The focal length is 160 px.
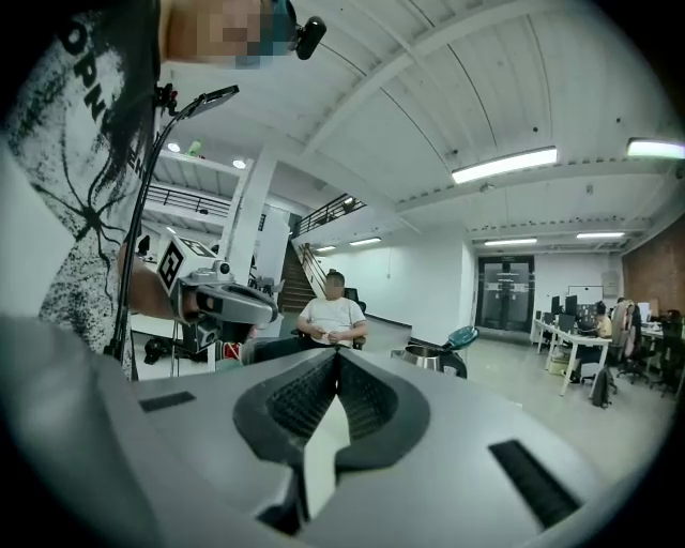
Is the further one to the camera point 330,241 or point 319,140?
point 330,241

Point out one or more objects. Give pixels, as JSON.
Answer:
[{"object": "kettle", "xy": [423, 354]}]

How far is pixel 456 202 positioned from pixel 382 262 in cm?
260.4

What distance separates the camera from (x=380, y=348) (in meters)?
2.987

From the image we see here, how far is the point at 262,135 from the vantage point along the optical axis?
148.1 cm

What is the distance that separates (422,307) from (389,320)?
1.053m

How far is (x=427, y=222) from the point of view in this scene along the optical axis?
139.03 inches

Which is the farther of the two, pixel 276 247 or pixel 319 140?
pixel 276 247

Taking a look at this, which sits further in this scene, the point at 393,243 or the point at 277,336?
the point at 393,243

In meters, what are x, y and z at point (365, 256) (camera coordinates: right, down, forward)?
(0.792, -0.462, 5.285)

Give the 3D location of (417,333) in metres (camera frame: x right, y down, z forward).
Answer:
(1.827, 1.515, 3.501)

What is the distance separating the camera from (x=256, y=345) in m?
1.570

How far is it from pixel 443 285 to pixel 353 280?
2969 mm

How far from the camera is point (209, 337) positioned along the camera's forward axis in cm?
18.2

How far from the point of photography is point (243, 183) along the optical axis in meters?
1.027

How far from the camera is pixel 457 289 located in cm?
296.2

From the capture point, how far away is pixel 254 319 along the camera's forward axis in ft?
0.557

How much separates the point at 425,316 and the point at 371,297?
174.6 centimetres
